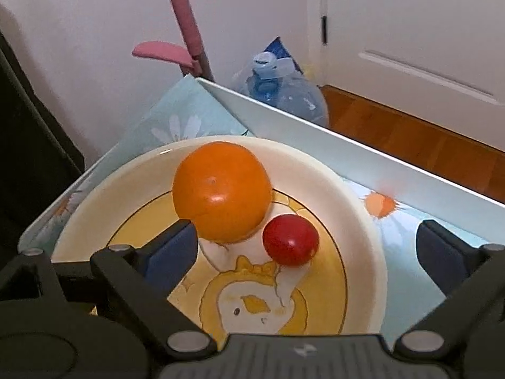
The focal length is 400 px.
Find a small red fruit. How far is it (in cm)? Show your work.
Position in the image: (291, 240)
Endpoints: (262, 240), (319, 240)
Size in the image = 319 − 262 = 57 px
Actual size ≈ 3.3 cm
Distance from the camera = focal length × actual size ÷ size in the image = 400 × 3.3 ÷ 57 = 23.2 cm
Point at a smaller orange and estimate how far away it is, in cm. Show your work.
Position in the image: (222, 187)
Endpoints: (186, 156), (258, 227)
Size in the image = √((258 − 186)² + (227 − 156)²) = 101 px
Actual size ≈ 6.1 cm
Distance from the camera = focal length × actual size ÷ size in the image = 400 × 6.1 ÷ 101 = 24.2 cm
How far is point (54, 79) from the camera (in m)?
0.638
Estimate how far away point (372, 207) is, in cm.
26.1
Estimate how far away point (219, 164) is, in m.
0.228
